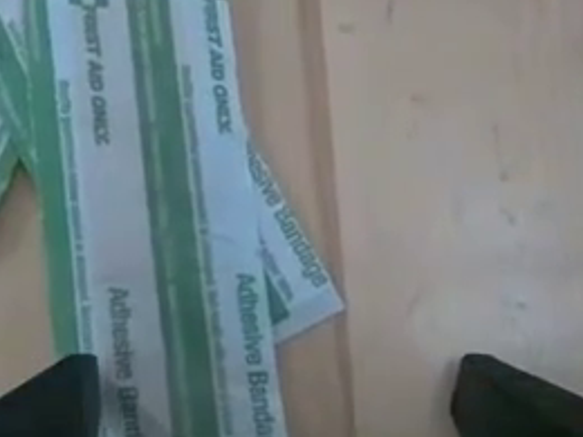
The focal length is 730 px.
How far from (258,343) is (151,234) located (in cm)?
2.0

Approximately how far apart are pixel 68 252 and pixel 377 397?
0.044 metres

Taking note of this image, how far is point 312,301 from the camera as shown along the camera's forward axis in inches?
3.75

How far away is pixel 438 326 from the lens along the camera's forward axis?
9.5 cm

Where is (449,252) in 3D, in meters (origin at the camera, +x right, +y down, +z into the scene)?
(0.020, 0.004, 0.096)

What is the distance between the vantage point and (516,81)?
3.94 inches

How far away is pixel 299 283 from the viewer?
3.76 inches

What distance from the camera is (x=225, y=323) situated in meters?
0.094

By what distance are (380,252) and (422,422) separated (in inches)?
0.88

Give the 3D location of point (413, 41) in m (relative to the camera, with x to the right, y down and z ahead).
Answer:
(0.016, -0.023, 0.101)

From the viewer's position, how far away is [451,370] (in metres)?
0.094

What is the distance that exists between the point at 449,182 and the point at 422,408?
0.029m

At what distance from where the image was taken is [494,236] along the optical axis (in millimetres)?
97

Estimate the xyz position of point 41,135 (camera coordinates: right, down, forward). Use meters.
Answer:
(-0.034, -0.011, 0.096)

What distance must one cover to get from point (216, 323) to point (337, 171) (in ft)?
0.084

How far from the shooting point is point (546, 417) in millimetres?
81

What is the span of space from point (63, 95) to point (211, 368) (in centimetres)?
4.1

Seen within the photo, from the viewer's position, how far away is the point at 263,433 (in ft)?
0.302
